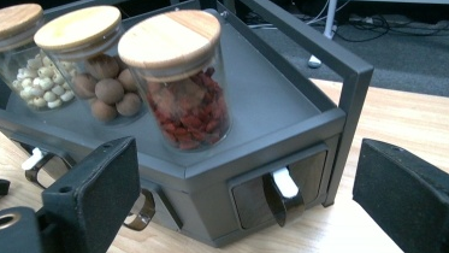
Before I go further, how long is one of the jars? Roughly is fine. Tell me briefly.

Somewhere around 10 cm.

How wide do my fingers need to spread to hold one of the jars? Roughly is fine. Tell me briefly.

Probably around 5 cm.

